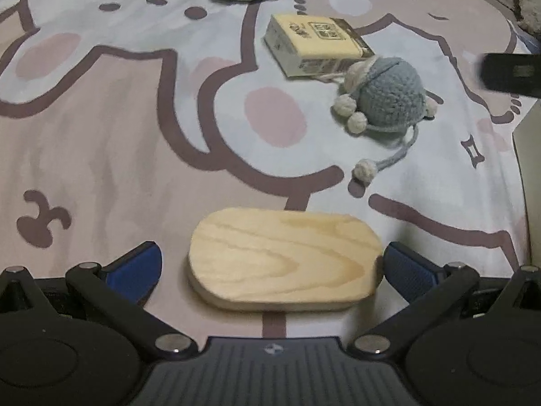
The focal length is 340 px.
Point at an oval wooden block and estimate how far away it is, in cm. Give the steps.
Pixel: (283, 259)
Edge pixels: (283, 311), (287, 210)
Apparent size = √((287 - 283)² + (311 - 210)²) = 101 px
Actual size ≈ 4.2 cm
Distance = focal length · actual size / apparent size = 340 · 4.2 / 101 = 14.1 cm
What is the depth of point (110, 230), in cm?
14.2
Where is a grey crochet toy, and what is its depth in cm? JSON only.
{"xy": [384, 92], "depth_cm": 20.1}
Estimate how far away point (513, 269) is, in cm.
17.2
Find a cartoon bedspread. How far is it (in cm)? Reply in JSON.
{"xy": [93, 108], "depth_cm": 17.7}
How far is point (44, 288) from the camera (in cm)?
7.9
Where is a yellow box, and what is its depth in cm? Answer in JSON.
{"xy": [317, 42], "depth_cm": 22.5}
